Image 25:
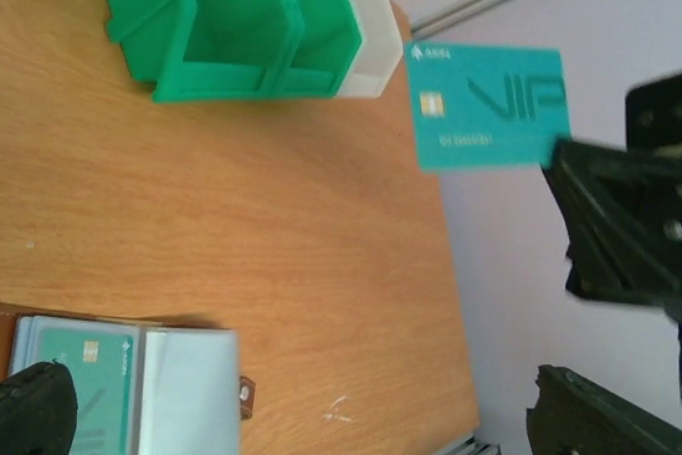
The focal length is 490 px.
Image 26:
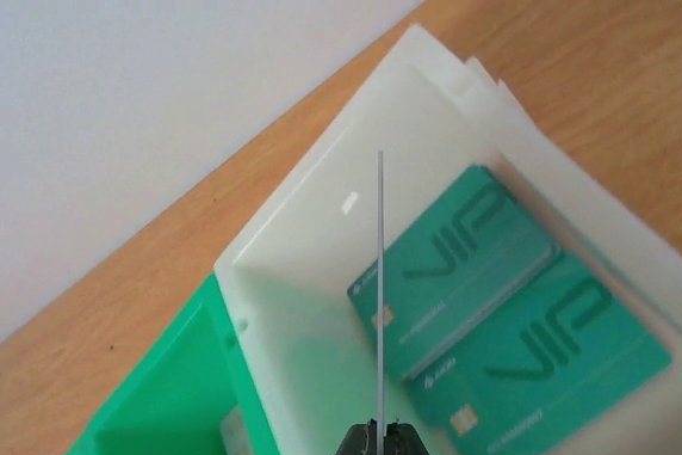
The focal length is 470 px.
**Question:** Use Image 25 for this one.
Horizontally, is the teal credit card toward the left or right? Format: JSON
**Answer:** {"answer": "right"}

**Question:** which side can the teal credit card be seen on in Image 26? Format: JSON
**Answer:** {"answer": "right"}

